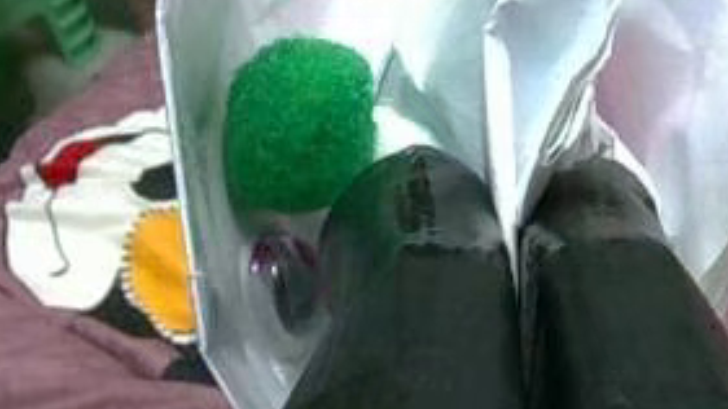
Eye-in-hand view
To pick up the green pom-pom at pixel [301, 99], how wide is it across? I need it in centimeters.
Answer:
1.5 cm
